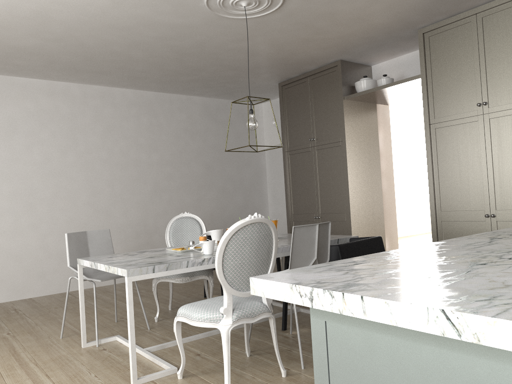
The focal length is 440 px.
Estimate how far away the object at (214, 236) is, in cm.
342.5
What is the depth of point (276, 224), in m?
3.178
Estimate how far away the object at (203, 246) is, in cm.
267.1
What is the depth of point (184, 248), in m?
2.999
